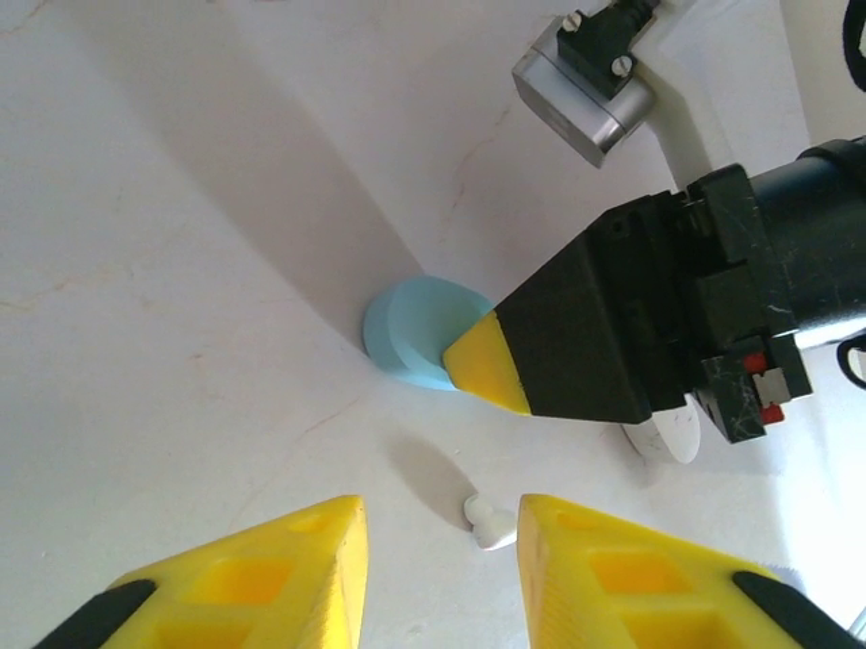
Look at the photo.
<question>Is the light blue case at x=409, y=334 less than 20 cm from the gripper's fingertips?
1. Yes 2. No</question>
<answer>1</answer>
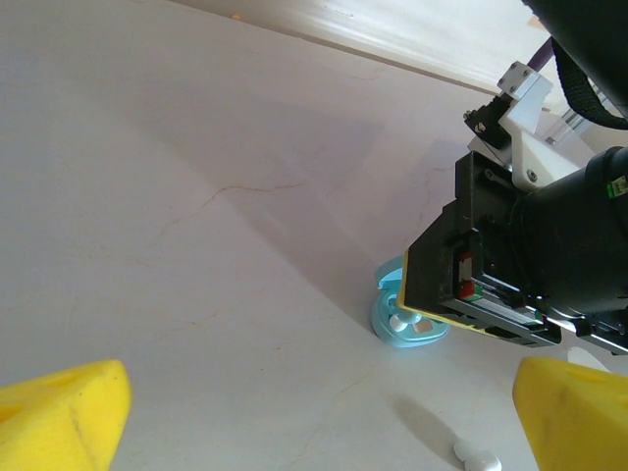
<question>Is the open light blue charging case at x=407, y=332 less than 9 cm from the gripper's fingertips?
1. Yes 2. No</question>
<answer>2</answer>
